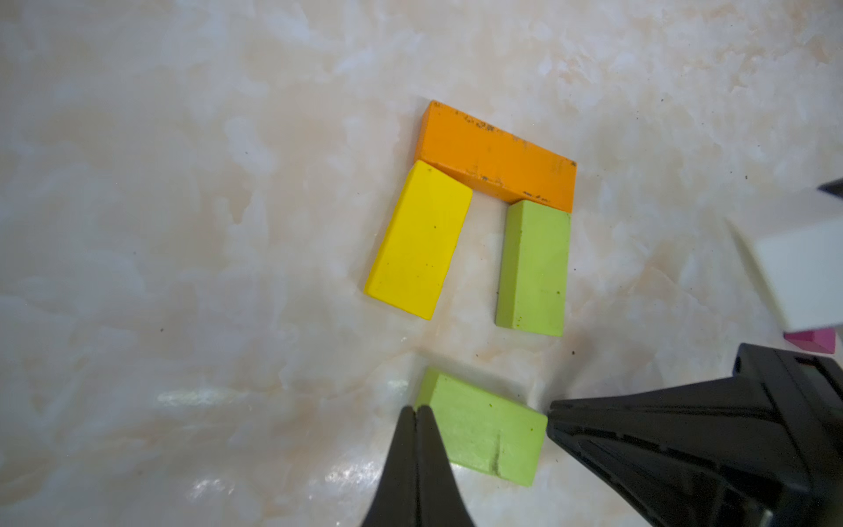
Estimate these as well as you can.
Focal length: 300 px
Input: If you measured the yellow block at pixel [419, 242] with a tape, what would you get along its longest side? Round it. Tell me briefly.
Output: Around 2 in, longest side.
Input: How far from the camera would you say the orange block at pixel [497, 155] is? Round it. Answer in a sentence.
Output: That's 6 in.
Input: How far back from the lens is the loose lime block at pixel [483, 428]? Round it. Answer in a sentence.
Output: It's 5 in away.
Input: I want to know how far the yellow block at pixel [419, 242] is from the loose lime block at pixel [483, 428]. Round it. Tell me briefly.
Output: Approximately 3 in.
